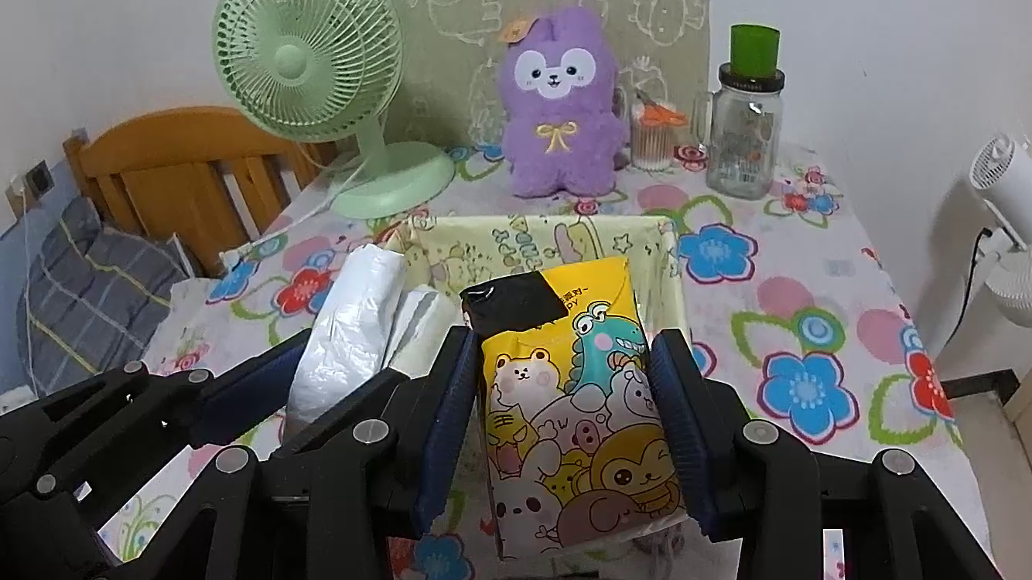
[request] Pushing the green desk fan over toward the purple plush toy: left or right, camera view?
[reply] Right
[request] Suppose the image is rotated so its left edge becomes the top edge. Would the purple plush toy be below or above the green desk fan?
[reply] Below
